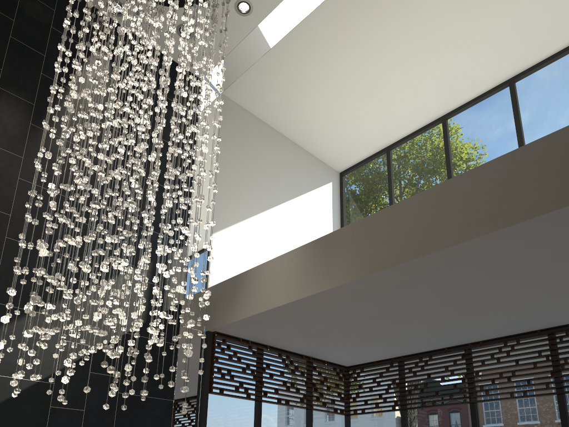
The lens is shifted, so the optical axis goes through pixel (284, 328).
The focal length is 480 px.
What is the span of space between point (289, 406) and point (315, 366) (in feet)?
2.22

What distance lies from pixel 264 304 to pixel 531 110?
3897mm

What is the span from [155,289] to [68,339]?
1329 mm

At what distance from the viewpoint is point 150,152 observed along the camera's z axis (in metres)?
5.05

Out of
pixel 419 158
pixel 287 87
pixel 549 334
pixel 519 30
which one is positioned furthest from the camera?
pixel 419 158

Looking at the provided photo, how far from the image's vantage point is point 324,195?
7.11 metres

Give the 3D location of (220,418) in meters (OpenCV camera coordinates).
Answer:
(-0.66, 0.94, 4.98)

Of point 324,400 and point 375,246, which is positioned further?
point 324,400

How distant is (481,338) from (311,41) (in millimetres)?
3737

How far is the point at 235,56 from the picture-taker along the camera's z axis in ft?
18.0

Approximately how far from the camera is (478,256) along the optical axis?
327 cm

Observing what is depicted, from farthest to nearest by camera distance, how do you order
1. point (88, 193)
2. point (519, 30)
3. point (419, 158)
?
point (419, 158), point (519, 30), point (88, 193)

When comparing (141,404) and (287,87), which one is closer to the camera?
(141,404)

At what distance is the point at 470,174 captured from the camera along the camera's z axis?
3.16 meters

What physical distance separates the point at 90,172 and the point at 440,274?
2.61 m

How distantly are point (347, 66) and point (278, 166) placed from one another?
1486 mm

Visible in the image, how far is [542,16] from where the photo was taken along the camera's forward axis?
16.3 ft

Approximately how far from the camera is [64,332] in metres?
3.09

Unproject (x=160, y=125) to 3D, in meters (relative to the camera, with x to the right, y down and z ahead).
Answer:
(-0.83, -1.35, 3.18)

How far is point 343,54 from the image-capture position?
544cm

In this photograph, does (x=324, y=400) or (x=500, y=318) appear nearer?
(x=500, y=318)

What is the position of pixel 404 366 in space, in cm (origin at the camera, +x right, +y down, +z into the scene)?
(148, 47, 591)

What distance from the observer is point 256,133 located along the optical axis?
632cm
